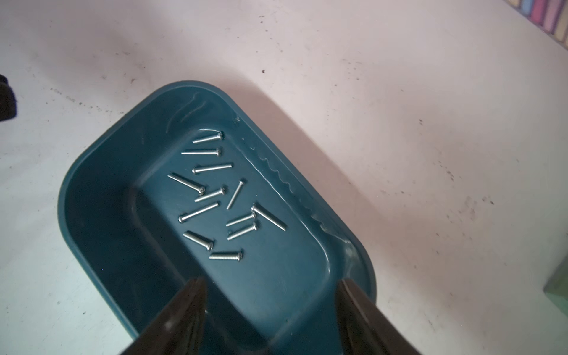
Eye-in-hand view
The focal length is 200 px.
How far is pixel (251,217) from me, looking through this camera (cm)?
21.6 cm
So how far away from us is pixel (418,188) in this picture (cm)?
23.0 cm
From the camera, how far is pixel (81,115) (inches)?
9.0 in
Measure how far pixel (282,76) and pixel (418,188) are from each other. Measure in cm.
20.3 cm
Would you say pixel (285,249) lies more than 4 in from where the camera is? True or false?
True
